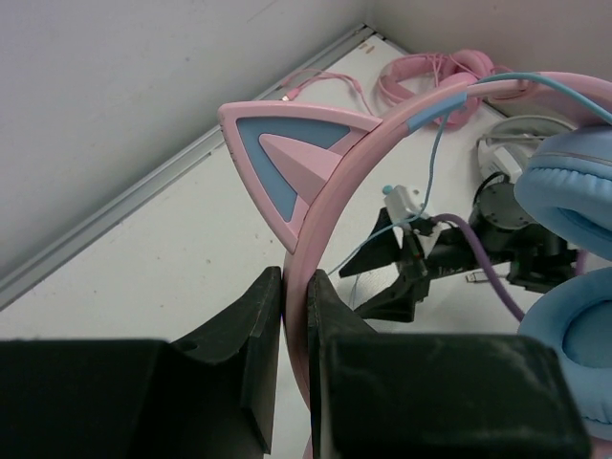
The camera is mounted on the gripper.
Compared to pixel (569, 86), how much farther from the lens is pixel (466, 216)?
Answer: approx. 53.7 centimeters
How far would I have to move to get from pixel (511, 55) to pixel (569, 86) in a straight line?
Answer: approx. 74.9 centimeters
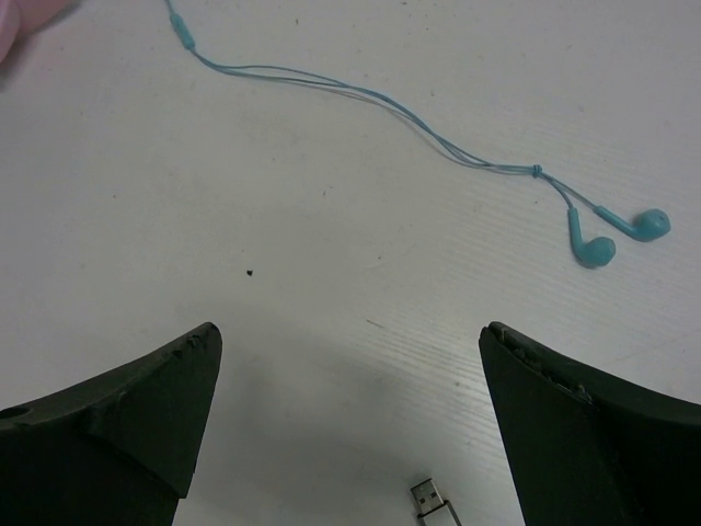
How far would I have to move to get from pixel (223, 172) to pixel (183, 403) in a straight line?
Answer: approx. 17.9 centimeters
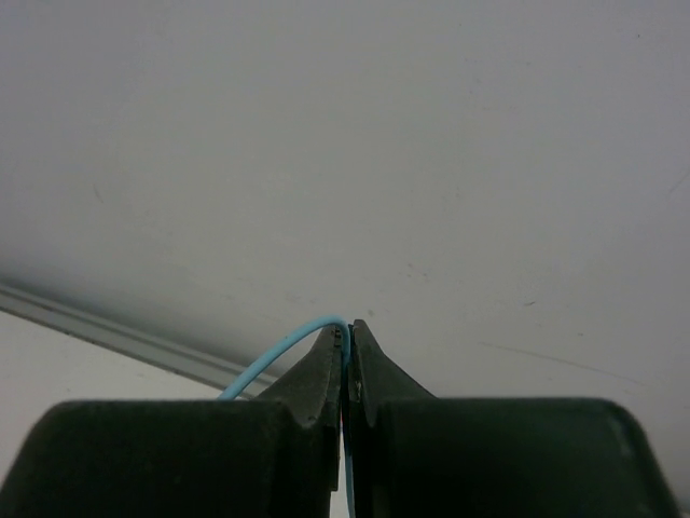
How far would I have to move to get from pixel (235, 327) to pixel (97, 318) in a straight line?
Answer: approx. 25.0 centimeters
